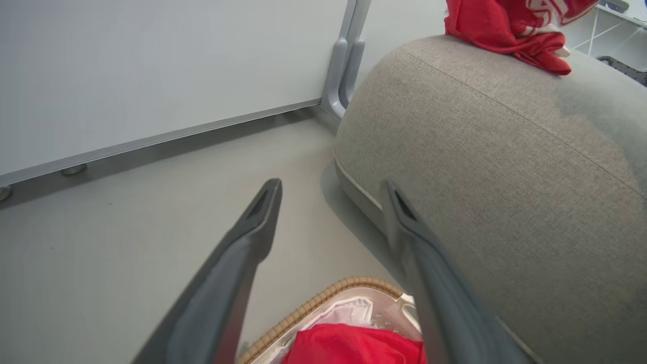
The camera's distance to the point at [131, 264] comes out to 35.2 centimeters.
Compared with the point at [412, 340], the point at [275, 86] is farther from the lens by 29.0 centimeters.
Looking at the point at [305, 42] and the point at [202, 241], the camera sits closer to the point at [202, 241].
The depth at the point at [361, 50] is 64.9 centimeters.
Between the point at [412, 340] and the point at [202, 241], the distance is 34.0 centimeters.
The vector from the point at [479, 173] to the point at [275, 86] has a length of 44.6 centimeters.
From the point at [131, 264] to the point at [361, 50] it is 67.3 centimeters.
The depth of the point at [479, 173] is 27.5 centimeters.
